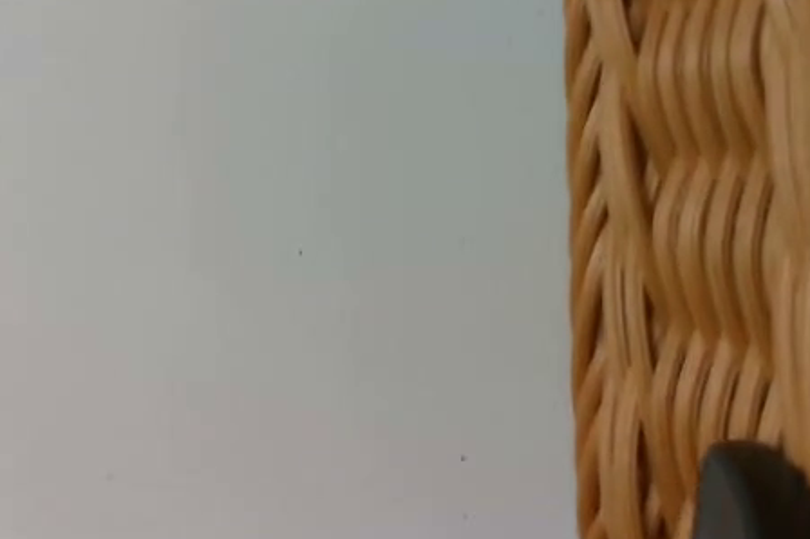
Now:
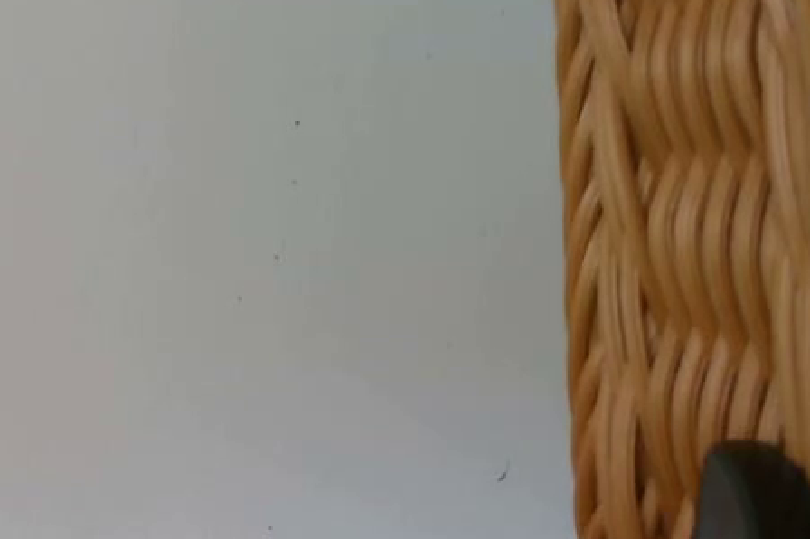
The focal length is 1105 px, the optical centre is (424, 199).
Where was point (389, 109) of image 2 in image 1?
[555, 438]
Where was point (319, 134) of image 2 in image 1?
[492, 471]
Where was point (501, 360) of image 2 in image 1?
out of view
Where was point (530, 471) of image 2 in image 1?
out of view
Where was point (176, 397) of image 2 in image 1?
out of view
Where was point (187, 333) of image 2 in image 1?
out of view
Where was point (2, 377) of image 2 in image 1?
out of view
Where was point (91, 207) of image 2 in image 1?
out of view
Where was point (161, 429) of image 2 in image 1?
out of view
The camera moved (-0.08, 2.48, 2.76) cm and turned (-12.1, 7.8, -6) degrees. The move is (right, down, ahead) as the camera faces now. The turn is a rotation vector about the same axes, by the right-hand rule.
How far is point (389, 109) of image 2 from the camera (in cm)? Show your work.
Same point in image 1: (555, 438)
Lens distortion: small
Corrected for the turn = (555, 438) rotated by (12.1, -7.8, 6) degrees = (390, 205)
Parallax in y = 205 - 109 = 96 px
Pixels from centre = 205 - 199 = 6 px
Depth = (focal length × move down - pixels from centre × move ahead) / parallax = (1105 × 2.48 - 6 × 2.76) / 96 = (2740.4 - 16.56) / 96 = 2723.84 / 96 = 28.4 cm
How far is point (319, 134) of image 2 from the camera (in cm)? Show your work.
Same point in image 1: (492, 471)
Lens distortion: small
Corrected for the turn = (492, 471) rotated by (12.1, -7.8, 6) degrees = (325, 230)
Parallax in y = 230 - 134 = 96 px
Pixels from centre = 230 - 199 = 31 px
Depth = (focal length × move down - pixels from centre × move ahead) / parallax = (1105 × 2.48 - 31 × 2.76) / 96 = (2740.4 - 85.56) / 96 = 2654.84 / 96 = 27.7 cm
